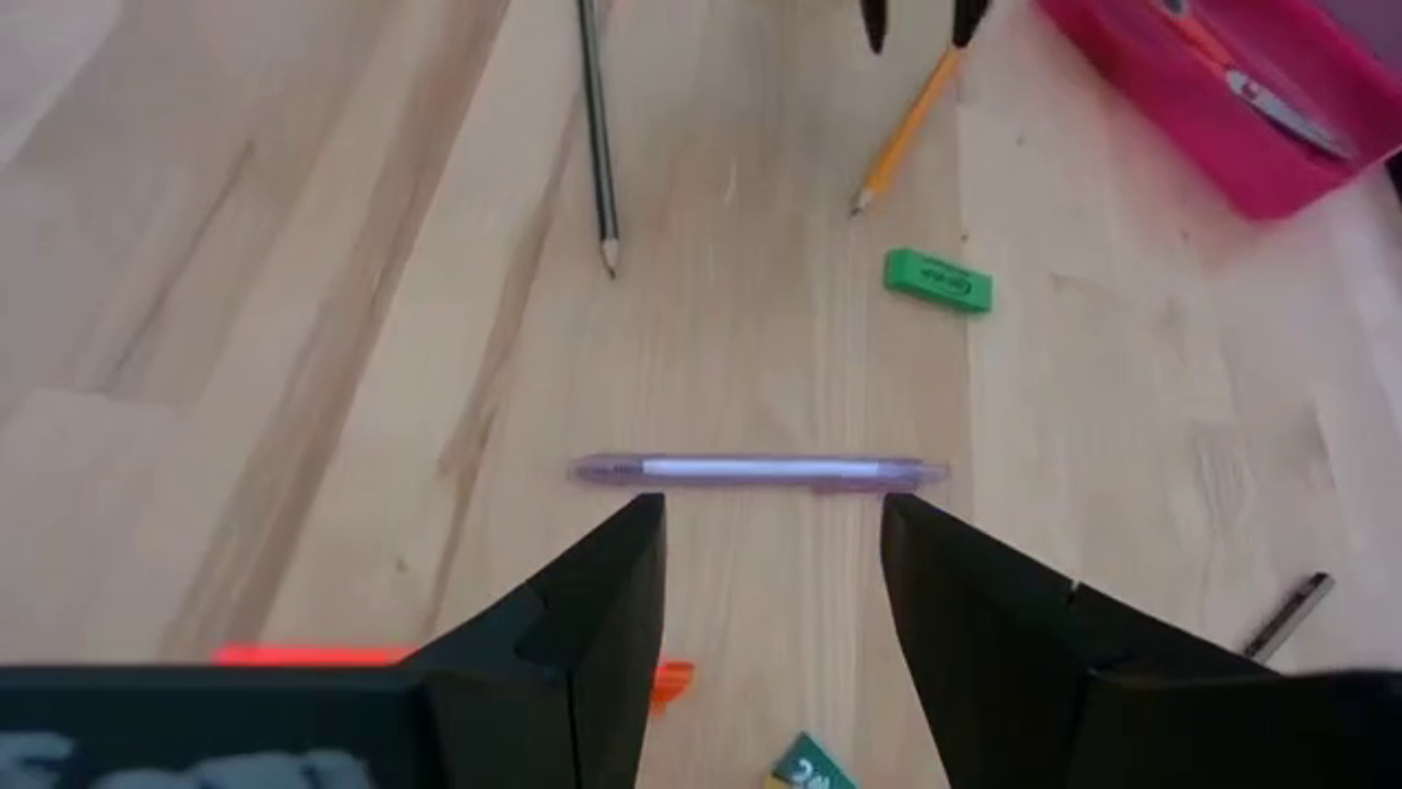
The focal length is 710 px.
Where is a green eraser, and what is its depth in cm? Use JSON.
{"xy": [927, 277], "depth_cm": 31.5}
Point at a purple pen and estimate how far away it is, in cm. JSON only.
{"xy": [824, 472], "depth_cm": 26.5}
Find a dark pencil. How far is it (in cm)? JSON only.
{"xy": [596, 150], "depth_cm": 30.8}
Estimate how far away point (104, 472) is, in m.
0.216
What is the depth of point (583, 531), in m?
0.241
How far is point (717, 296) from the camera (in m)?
0.293
